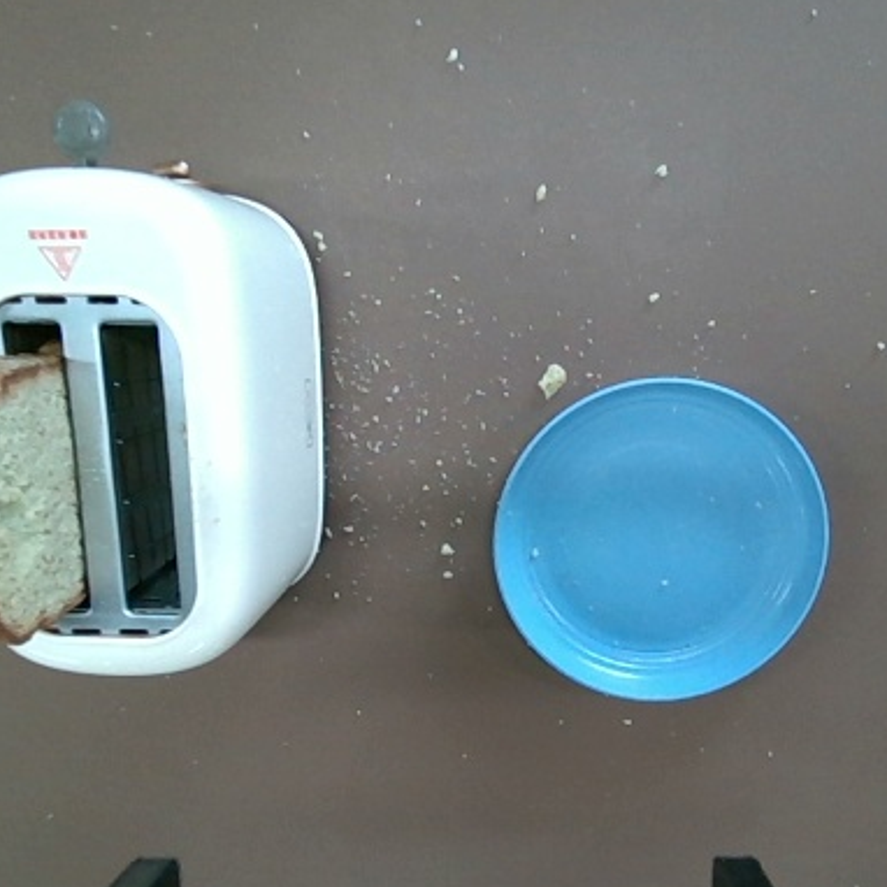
Which way, right or left, should a helper shove the toaster located at (170,284), as seen by the camera, so the gap between it and the gripper shrinks?
(A) left
(B) right
-> (B)
If this photo were rotated 180 degrees, would the blue plate located at (662,532) end up left of centre?
(A) yes
(B) no
-> (A)
If the image were cropped to keep only x >= width / 2, would the blue plate located at (662,532) be cut out?
(A) no
(B) yes
-> (A)
